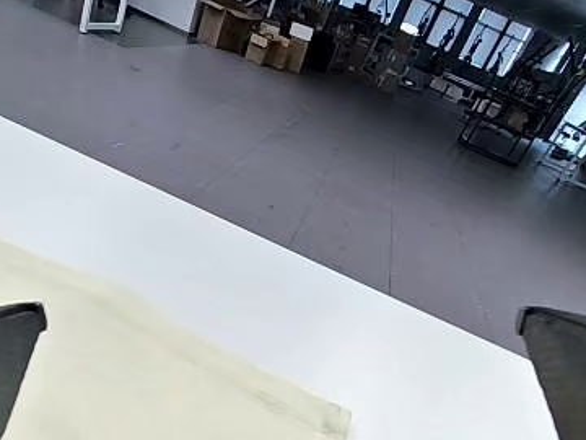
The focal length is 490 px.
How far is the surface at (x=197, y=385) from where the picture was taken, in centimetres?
~25.3 centimetres

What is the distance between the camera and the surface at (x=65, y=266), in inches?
~11.8 inches

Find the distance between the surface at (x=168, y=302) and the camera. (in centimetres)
~30.7 centimetres

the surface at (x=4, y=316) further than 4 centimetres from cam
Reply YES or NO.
YES

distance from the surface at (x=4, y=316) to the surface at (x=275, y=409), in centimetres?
~19.8 centimetres

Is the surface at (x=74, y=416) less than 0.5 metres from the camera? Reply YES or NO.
YES

